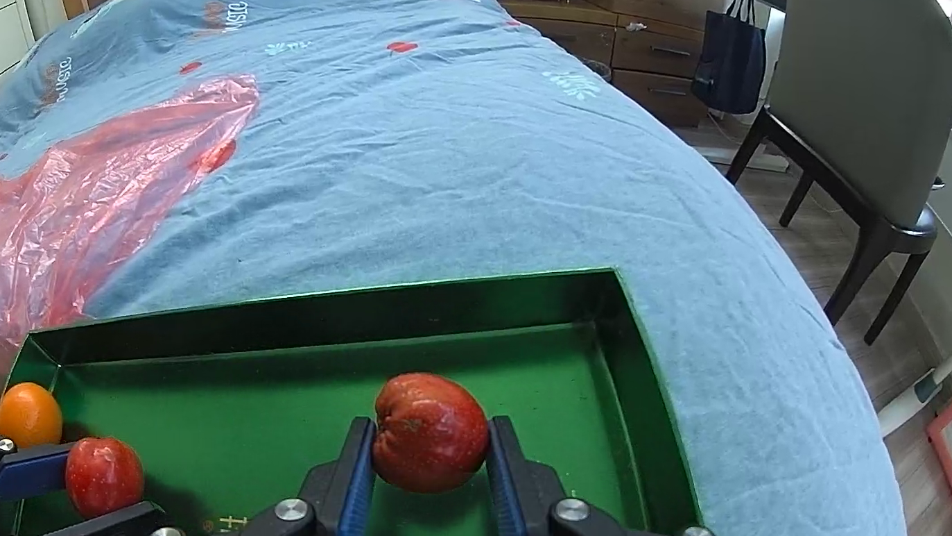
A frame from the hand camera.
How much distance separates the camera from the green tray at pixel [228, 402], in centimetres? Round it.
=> 16
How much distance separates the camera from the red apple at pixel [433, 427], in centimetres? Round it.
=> 10
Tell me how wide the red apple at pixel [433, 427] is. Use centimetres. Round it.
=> 3
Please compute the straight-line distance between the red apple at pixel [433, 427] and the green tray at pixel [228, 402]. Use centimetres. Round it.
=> 10
